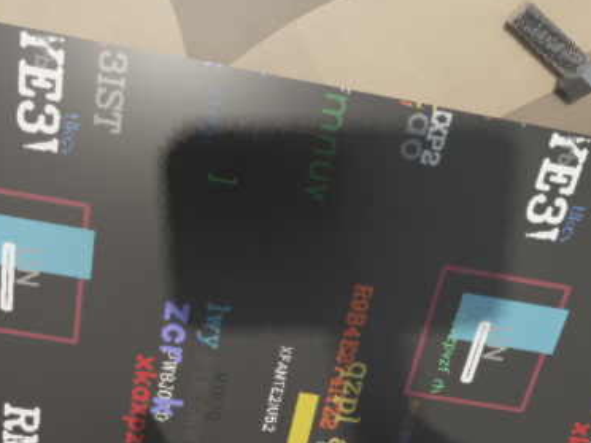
depth from camera for the surface at column 560, row 299
129 millimeters

Give me the depth of the book at column 253, row 300.
121 millimeters

I'd like the distance from the camera to the bolt at column 563, row 53.
127 millimeters

Give me the depth of the surface at column 494, row 302.
128 millimeters

distance from camera to the surface at column 121, row 300?
118 millimeters

Distance of the surface at column 590, row 253 from the lens?
128 millimeters

Let me know the depth of the surface at column 464, row 32.
131 millimeters

